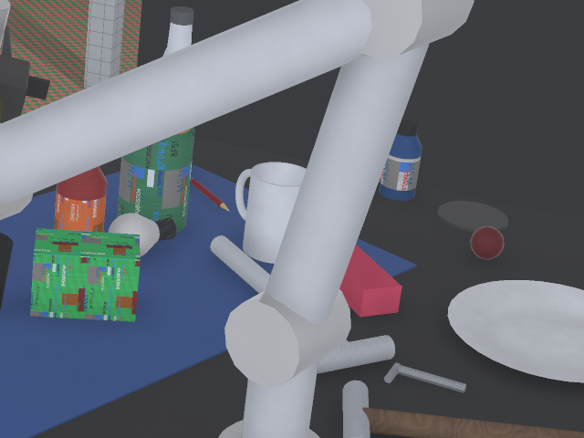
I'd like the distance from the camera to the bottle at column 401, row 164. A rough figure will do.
2.1 m
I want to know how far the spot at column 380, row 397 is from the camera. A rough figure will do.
1.6 m
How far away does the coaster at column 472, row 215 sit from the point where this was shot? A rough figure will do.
2.1 m
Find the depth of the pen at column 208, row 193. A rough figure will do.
2.1 m
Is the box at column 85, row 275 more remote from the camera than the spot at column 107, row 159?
yes
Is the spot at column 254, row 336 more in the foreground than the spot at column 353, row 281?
yes
